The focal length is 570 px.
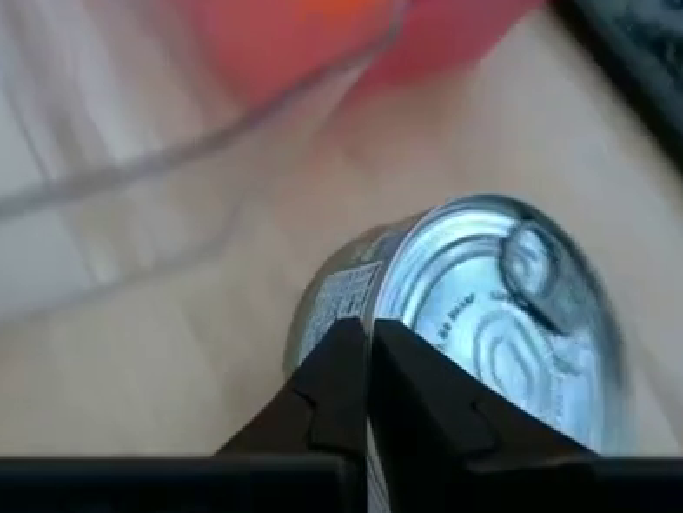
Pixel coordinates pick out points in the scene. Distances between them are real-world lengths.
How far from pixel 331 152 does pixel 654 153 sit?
0.213m

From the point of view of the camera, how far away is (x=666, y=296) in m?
0.287

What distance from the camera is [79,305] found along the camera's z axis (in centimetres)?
17.3

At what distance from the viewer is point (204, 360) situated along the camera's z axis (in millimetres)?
182

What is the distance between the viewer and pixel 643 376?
0.257 meters

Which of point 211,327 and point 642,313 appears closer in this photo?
point 211,327

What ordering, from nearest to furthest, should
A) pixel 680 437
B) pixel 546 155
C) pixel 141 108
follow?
pixel 141 108 → pixel 680 437 → pixel 546 155

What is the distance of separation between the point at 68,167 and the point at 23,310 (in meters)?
0.053

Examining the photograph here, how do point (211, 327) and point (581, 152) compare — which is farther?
point (581, 152)

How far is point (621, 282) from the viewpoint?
0.278m

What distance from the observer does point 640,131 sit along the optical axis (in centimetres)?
34.5

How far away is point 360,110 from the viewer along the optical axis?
259mm

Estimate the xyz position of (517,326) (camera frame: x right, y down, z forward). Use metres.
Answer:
(0.043, 0.017, 0.142)

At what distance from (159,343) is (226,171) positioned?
73 millimetres

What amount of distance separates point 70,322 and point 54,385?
0.019m

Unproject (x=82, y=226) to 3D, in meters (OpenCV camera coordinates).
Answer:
(-0.087, -0.010, 0.184)

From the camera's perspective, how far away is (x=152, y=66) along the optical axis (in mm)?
223

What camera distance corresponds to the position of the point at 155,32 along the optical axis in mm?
231

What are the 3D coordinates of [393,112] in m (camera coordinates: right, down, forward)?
(0.024, -0.068, 0.267)

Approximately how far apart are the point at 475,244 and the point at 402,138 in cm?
13.3

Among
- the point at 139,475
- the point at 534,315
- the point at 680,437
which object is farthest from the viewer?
the point at 680,437

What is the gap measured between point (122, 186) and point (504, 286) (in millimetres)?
133
